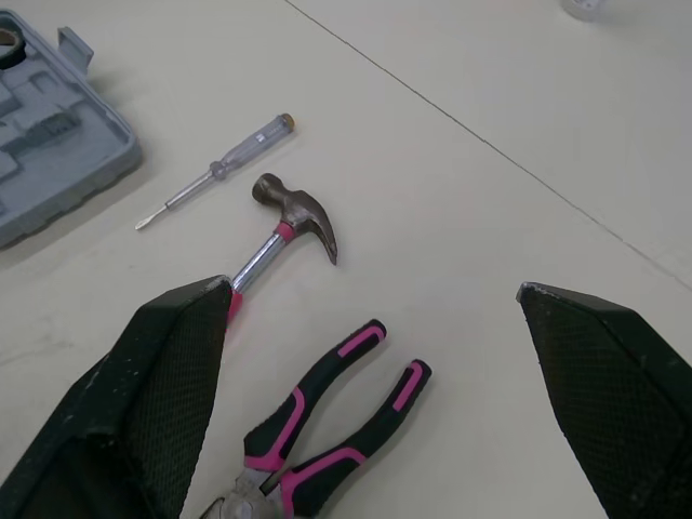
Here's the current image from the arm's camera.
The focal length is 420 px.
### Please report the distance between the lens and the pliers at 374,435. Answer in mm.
210 mm.

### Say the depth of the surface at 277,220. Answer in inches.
11.1 in.

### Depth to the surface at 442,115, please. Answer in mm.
332 mm.

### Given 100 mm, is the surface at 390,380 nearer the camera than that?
No.

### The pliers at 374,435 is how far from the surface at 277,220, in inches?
5.8 in.

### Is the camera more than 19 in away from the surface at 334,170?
No.

